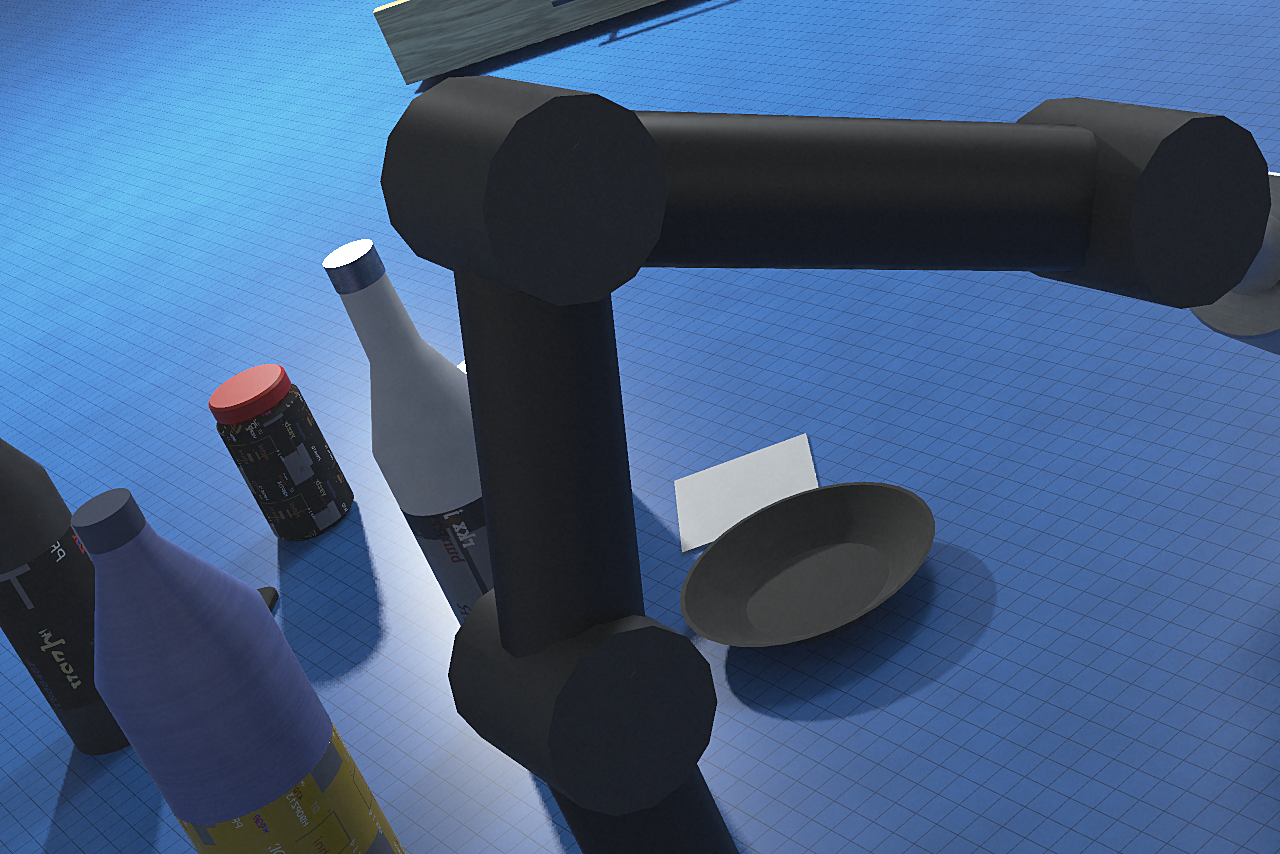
Given 0.4m, is the bottle at column 218, row 699 nearer the camera than that?
no

Depth of the tile at column 740, row 490 from the viewer? (Unit: metres)
1.45

How far from the camera would you say the jar at column 281, row 453 is? (Unit: metres)
1.59

Now find how far point column 923, row 546 is from the jar at column 281, row 453. (Unit: metres)
0.53

